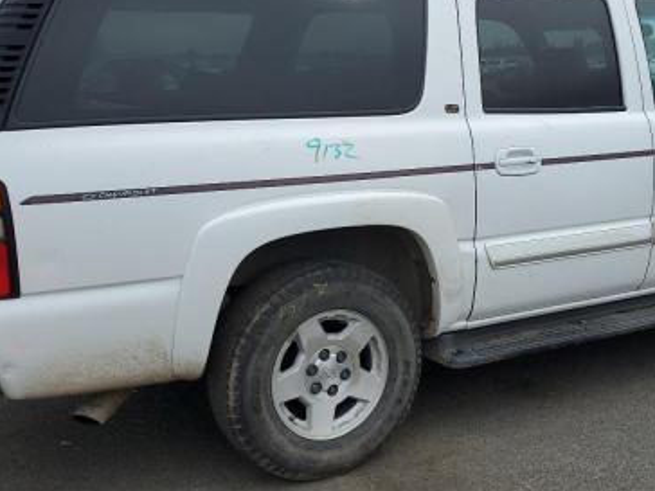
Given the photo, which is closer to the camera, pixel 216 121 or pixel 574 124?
pixel 216 121

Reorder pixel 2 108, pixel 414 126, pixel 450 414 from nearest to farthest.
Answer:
1. pixel 2 108
2. pixel 414 126
3. pixel 450 414

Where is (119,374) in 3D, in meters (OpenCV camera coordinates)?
(-0.68, 0.43, 3.20)

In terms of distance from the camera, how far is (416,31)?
366cm

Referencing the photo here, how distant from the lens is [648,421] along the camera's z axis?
4.02 m

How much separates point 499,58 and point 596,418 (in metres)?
1.61

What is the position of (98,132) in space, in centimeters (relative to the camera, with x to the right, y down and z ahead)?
(-72, -36, 305)

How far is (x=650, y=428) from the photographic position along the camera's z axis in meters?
3.94

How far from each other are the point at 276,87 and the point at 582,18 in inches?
61.6

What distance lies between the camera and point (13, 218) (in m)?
2.94

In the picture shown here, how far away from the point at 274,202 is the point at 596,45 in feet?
5.81

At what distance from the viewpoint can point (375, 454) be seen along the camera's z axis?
3.79m

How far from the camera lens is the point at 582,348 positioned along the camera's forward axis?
5.03 metres

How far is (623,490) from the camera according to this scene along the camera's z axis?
11.2 ft

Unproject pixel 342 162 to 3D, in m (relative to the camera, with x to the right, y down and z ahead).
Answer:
(0.06, -0.30, 3.40)

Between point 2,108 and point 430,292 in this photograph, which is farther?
point 430,292

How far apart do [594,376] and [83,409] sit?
8.18 feet

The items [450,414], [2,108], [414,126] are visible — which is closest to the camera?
[2,108]

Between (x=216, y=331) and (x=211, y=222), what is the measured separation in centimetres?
47

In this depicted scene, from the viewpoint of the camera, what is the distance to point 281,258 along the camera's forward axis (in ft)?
11.5

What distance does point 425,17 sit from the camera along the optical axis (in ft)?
12.1

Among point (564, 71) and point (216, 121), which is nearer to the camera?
point (216, 121)

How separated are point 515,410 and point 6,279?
2.28 m
